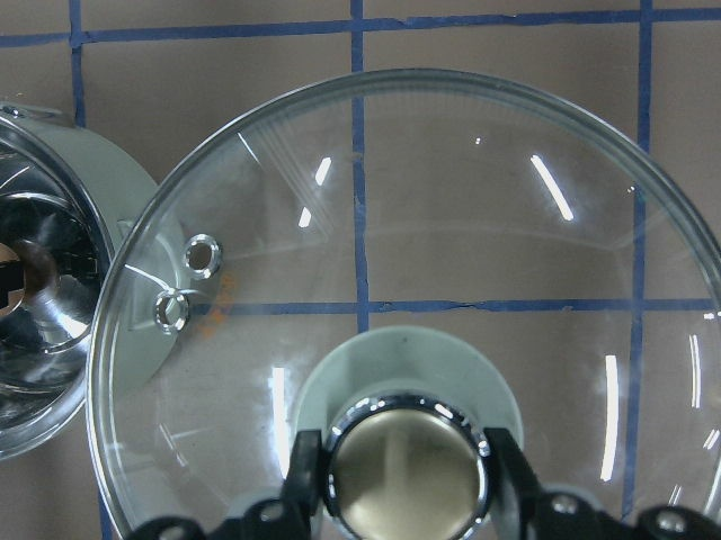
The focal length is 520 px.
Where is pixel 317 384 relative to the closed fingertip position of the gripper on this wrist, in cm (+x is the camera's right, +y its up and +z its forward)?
(-2.6, 2.2, 0.1)

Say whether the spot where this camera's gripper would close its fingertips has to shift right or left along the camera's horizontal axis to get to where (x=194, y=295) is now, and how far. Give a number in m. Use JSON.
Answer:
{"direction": "left", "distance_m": 0.085}

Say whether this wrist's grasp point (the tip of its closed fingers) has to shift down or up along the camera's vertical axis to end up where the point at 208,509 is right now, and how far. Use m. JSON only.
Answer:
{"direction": "down", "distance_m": 0.048}

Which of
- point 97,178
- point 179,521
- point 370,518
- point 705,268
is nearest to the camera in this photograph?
point 179,521

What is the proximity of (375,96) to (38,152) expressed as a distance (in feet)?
0.793

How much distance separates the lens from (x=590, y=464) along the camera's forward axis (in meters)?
0.455

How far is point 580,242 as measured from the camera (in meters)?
0.435

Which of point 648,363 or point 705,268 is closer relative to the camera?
point 705,268

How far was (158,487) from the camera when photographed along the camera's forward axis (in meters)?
0.215

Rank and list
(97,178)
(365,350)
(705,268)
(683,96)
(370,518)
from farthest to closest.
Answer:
(683,96)
(97,178)
(705,268)
(365,350)
(370,518)

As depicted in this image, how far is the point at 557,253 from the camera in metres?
0.441

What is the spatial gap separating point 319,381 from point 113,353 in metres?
0.092

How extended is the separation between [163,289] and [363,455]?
120 mm

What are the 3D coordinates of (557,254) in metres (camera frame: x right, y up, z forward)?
(0.164, 0.013, 0.442)

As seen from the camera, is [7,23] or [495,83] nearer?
[495,83]

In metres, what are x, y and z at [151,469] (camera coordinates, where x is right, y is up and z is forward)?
(-0.087, -0.082, 0.215)

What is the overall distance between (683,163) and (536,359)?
20.2 centimetres

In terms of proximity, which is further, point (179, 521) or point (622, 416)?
point (622, 416)

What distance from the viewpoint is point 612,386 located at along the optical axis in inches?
17.70

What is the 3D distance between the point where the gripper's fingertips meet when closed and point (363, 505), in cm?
2.8

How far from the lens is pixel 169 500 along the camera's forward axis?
218mm

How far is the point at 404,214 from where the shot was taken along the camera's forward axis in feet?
1.430

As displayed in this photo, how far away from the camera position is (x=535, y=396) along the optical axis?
1.493 ft

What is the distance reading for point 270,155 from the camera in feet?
0.711

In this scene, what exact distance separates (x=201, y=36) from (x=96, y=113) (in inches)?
4.43

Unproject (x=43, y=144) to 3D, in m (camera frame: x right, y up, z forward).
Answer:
(-0.200, 0.079, 0.326)

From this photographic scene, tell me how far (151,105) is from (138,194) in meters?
0.110
